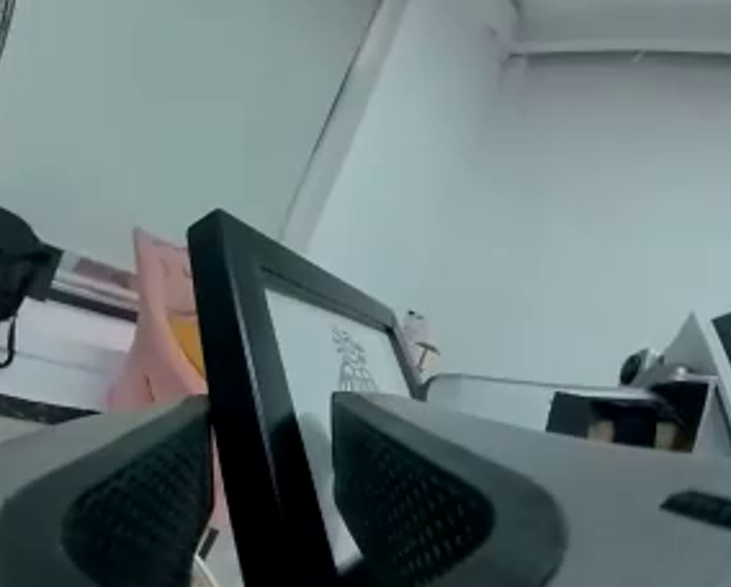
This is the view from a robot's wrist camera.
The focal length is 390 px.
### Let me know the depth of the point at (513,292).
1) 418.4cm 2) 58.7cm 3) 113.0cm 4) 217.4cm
4)

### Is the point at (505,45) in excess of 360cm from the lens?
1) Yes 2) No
2)

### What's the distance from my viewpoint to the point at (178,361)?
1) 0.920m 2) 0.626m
1)

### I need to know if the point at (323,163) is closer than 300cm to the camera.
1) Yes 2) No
1)

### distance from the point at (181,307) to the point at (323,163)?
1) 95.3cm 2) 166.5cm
1)

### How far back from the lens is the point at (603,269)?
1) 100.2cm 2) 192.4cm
2)

